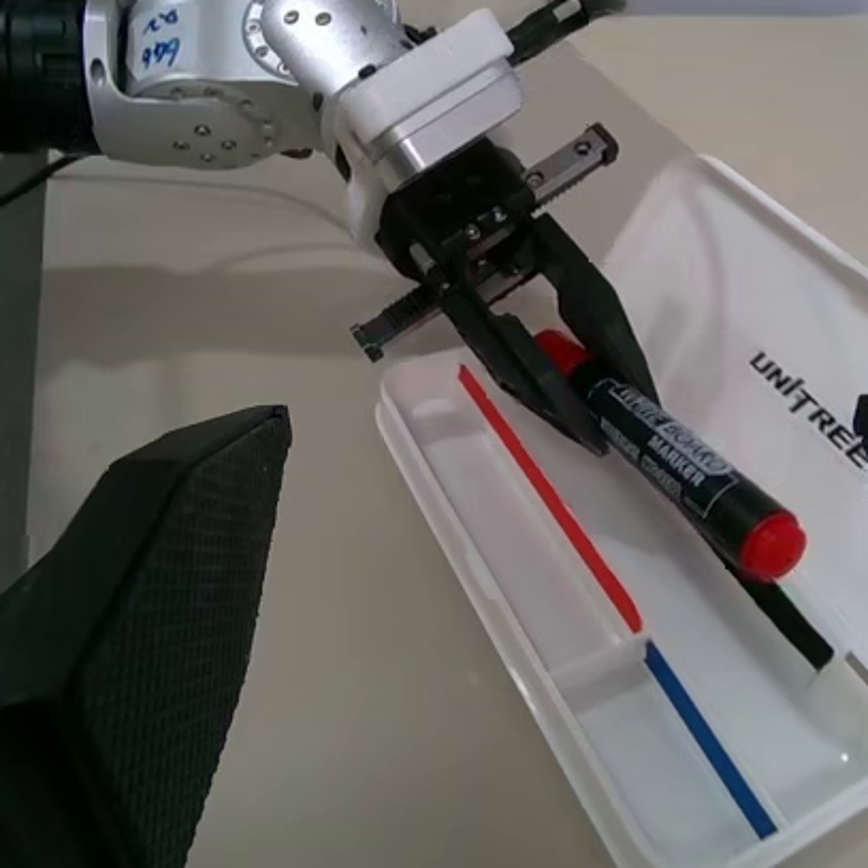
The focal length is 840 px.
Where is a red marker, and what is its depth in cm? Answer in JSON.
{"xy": [749, 529], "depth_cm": 21.6}
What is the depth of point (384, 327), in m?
0.286
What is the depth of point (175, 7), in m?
0.285
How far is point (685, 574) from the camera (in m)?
0.276
